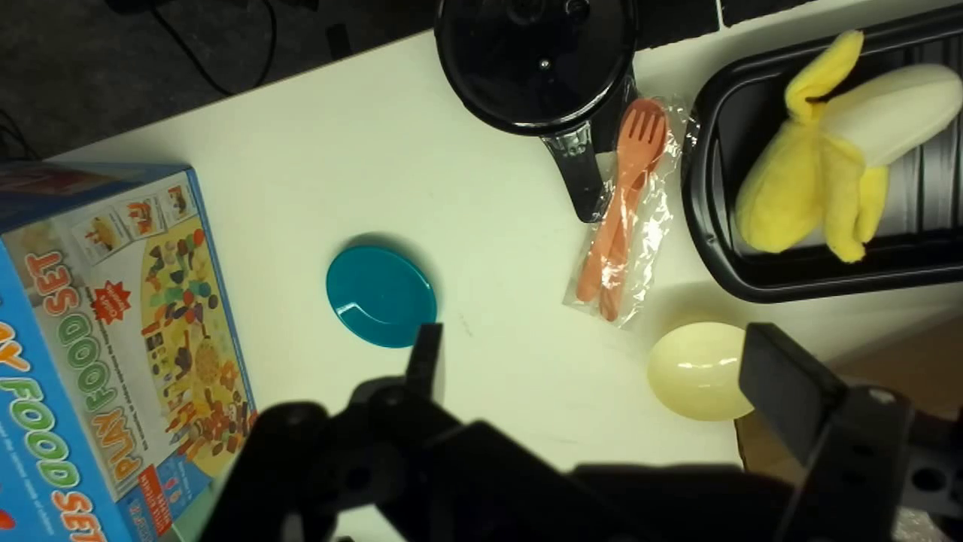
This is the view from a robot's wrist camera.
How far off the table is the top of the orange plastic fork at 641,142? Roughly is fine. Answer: ~2 centimeters
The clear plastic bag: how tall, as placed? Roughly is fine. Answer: ~2 centimeters
